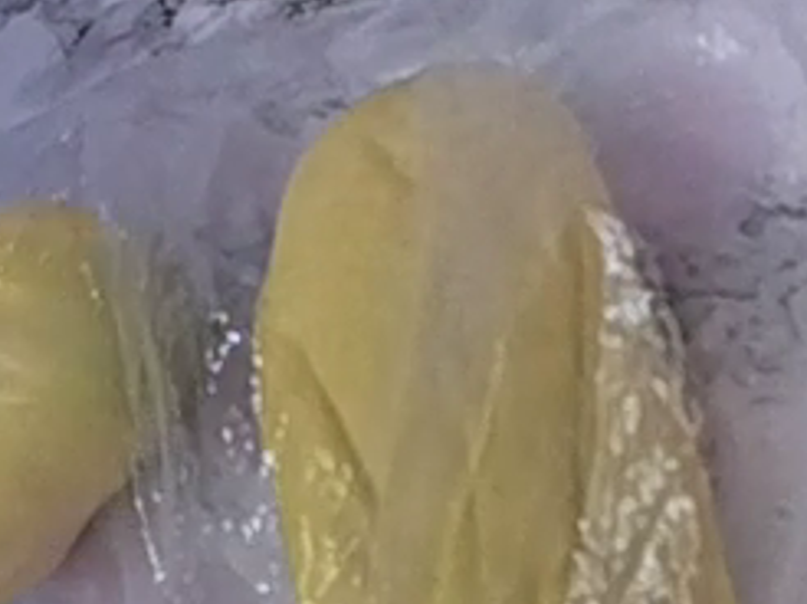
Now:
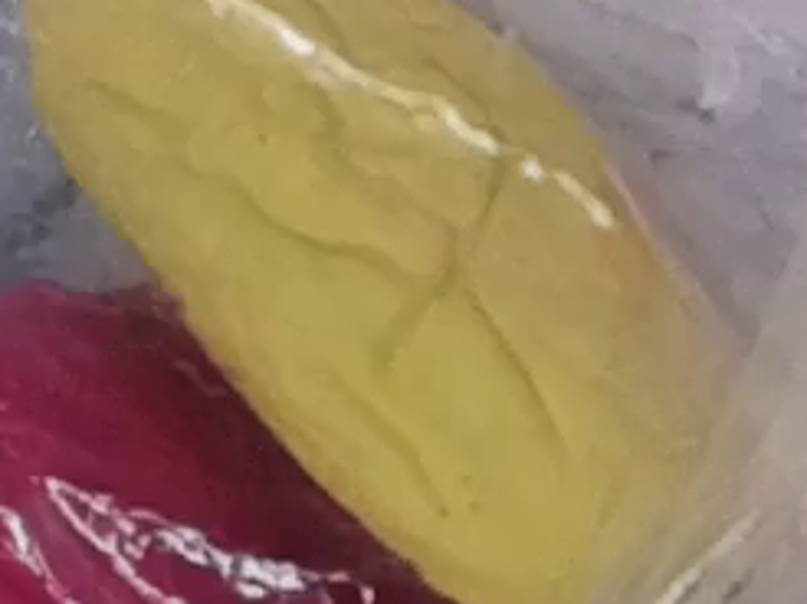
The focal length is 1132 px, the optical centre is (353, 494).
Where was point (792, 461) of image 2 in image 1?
hidden
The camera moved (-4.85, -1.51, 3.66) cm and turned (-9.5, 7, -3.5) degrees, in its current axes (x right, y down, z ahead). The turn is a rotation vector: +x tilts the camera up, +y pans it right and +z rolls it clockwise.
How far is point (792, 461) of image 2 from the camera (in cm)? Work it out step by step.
Same point in image 1: hidden, so can't triangulate
Depth by eye ≈ 11.7 cm
